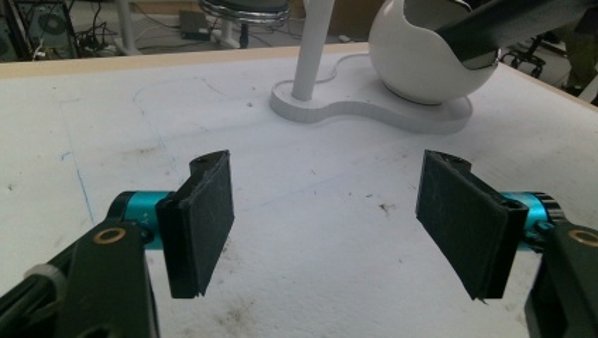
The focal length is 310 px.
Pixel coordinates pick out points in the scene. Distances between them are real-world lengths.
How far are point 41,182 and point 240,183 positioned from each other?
11.9 cm

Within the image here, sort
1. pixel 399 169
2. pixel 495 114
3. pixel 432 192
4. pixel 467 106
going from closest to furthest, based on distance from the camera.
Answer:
pixel 432 192 < pixel 399 169 < pixel 467 106 < pixel 495 114

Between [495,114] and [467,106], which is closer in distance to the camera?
[467,106]

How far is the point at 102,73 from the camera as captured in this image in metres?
0.284

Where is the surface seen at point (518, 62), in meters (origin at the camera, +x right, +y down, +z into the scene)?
(2.042, -0.995, 2.831)

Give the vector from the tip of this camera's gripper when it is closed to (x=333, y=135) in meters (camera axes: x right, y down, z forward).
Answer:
(0.022, -0.038, 0.167)

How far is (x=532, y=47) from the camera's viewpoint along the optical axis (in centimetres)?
287.3

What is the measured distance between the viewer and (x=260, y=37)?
216.5cm

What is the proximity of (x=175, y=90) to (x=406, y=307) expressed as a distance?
26.0cm

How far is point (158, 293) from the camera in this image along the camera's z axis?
148 millimetres

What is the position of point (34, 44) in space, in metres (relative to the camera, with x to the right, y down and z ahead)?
(-1.041, -0.492, 1.196)

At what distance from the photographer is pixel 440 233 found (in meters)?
0.096

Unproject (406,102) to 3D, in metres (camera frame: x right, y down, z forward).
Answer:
(0.117, -0.073, 0.332)

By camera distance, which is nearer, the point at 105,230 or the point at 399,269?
the point at 105,230

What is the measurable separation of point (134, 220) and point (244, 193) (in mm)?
133

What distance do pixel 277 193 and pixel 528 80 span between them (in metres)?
0.555

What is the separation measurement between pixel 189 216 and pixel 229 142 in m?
0.180

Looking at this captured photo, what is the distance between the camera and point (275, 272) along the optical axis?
0.169 metres

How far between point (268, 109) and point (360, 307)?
0.641 feet

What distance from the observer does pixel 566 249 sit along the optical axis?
64 millimetres

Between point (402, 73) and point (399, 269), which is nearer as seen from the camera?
point (399, 269)

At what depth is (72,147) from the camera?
0.688 feet

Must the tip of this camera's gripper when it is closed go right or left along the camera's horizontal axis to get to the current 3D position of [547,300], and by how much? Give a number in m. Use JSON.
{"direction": "right", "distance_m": 0.047}

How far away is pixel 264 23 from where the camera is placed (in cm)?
100.8

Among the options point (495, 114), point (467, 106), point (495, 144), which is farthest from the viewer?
point (495, 114)

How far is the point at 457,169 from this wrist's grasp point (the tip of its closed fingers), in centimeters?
4.4

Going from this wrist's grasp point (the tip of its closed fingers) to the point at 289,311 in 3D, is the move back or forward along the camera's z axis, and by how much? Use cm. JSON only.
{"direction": "forward", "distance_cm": 4.1}
